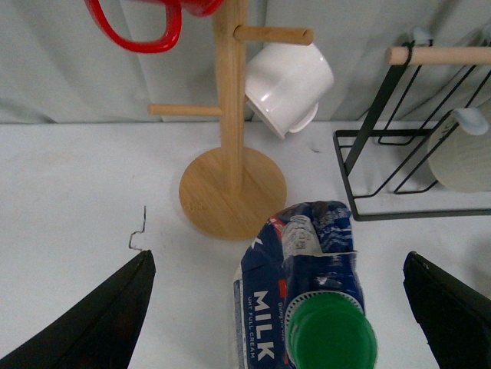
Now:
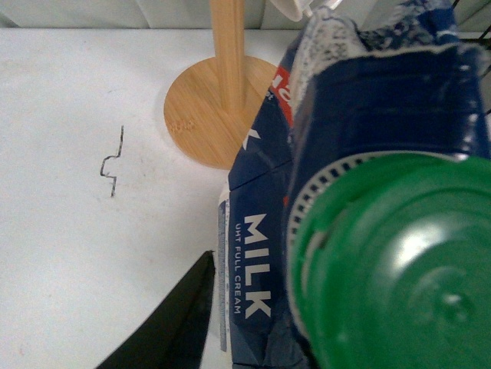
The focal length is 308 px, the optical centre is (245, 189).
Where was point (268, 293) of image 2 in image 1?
[272, 343]
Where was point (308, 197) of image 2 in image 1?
[291, 306]
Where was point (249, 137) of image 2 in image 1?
[255, 242]
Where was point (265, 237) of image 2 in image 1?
[268, 306]
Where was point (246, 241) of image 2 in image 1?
[256, 309]
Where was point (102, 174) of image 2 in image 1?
[130, 247]
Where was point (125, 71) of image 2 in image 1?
[145, 159]
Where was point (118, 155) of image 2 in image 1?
[142, 231]
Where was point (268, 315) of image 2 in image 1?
[273, 358]
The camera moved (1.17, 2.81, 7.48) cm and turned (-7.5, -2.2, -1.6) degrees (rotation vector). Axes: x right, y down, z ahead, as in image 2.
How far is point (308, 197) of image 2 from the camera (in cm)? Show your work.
Same point in image 1: (291, 306)
Lens distortion: small
With the camera's turn undone = (291, 306) rotated by (7.5, 2.2, 1.6) degrees = (298, 264)
Parallax in y = 264 - 197 = 67 px
Pixels from centre = 264 - 189 = 75 px
Depth = (focal length × move down - pixels from centre × move ahead) / parallax = (308 × 2.81 - 75 × 7.48) / 67 = (865.48 - 561) / 67 = 304.48 / 67 = 4.5 cm
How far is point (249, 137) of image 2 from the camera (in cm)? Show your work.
Same point in image 1: (255, 242)
Lens distortion: small
With the camera's turn undone = (255, 242) rotated by (7.5, 2.2, 1.6) degrees = (266, 202)
Parallax in y = 202 - 137 = 65 px
Pixels from centre = 202 - 189 = 13 px
Depth = (focal length × move down - pixels from centre × move ahead) / parallax = (308 × 2.81 - 13 × 7.48) / 65 = (865.48 - 97.24) / 65 = 768.24 / 65 = 11.8 cm
